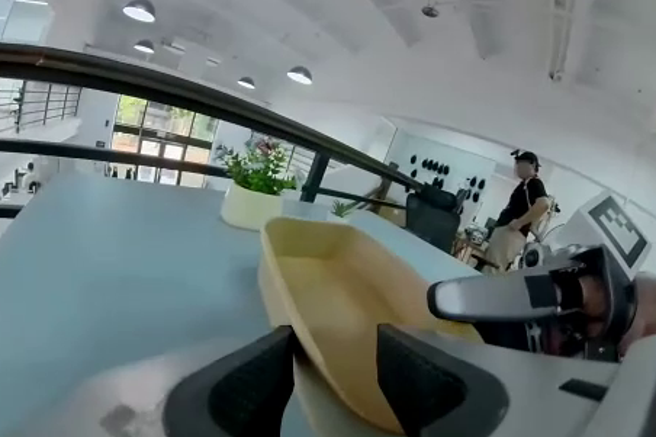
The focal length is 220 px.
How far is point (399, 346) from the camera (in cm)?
7.5
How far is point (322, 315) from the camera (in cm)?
14.2
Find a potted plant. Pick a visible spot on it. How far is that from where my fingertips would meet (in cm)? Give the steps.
Where the fingertips would meet: at (344, 319), depth ≈ 11.0 cm
Potted plant: at (257, 170), depth ≈ 40.0 cm
Forward = object depth - fingertip depth = 40.0 - 11.0 = 29.0 cm
Right of the fingertips ≈ -14.5 cm
Down from the fingertips ≈ -14.5 cm
Distance = √(forward² + right² + down²) = √(29.0² + (-14.5)² + (-14.5)²) = 35.5 cm
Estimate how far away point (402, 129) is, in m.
5.303
